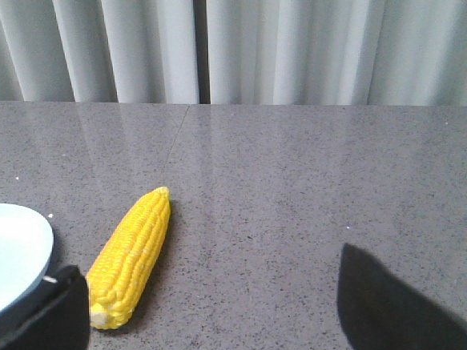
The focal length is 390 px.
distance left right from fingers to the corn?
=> Seen from the wrist camera, the corn is offset from the fingertips by 7.7 cm to the left.
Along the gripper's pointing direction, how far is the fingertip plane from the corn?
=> The approach-axis offset between the TCP and the corn is 17.1 cm.
